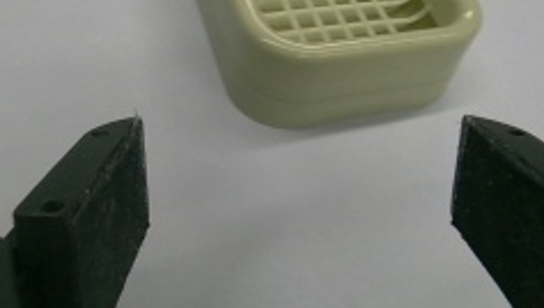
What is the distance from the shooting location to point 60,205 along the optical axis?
0.069 m

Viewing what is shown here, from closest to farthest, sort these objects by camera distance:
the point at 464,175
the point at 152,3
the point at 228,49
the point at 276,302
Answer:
the point at 464,175 < the point at 276,302 < the point at 228,49 < the point at 152,3

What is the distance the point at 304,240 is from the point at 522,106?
0.105 meters

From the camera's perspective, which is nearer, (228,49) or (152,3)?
(228,49)

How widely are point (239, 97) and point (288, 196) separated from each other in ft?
0.121

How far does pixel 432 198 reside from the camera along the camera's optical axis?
0.162 m

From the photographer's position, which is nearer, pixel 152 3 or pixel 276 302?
pixel 276 302

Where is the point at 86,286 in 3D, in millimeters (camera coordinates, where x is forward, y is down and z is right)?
(71, 19, -26)

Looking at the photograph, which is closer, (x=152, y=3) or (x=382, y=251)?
(x=382, y=251)

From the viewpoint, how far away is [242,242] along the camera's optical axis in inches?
5.67

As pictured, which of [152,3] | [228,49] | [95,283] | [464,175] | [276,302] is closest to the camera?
[95,283]

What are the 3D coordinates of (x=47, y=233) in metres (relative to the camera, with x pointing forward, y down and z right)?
(0.066, 0.011, -0.030)

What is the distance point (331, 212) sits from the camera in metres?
0.154

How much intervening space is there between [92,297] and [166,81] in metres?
0.108

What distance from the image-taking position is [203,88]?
171 mm

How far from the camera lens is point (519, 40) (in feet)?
0.698

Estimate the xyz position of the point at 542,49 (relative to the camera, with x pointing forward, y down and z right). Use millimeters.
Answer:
(211, -44, 114)

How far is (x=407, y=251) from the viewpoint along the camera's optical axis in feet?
0.495

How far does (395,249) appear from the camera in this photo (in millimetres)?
151

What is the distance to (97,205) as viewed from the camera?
7.5 cm

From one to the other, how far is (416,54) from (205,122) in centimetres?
7.1
